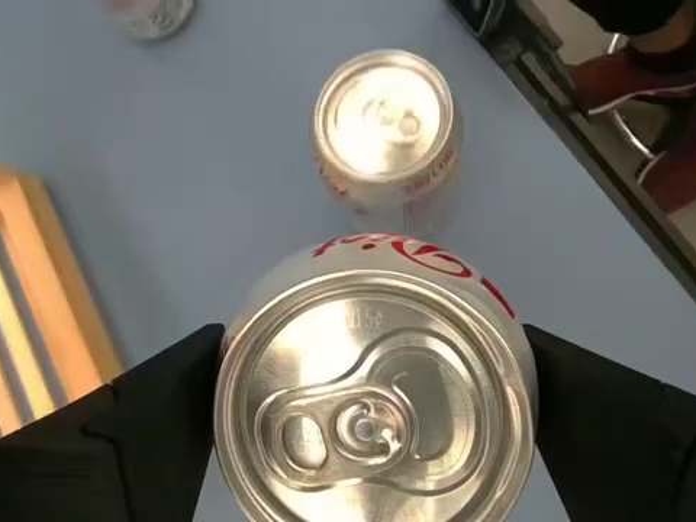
**Question:** Checking: how far is the point at (616,450) from my camera right now?
**Answer:** Maybe 7.3 centimetres.

**Question:** Checking: how far is the point at (614,355) from my camera right now?
**Answer:** Maybe 27.4 centimetres.

**Question:** Checking: how far is the point at (551,228) from my camera right now?
**Answer:** Maybe 29.4 centimetres.

**Question:** Checking: how far is the point at (412,377) from my camera right now?
**Answer:** Maybe 8.5 centimetres.

**Question:** Checking: how far is the point at (399,152) from my camera right now?
**Answer:** Maybe 19.0 centimetres.

**Question:** Checking: how far is the point at (141,174) from my camera right now?
**Answer:** Maybe 33.4 centimetres.

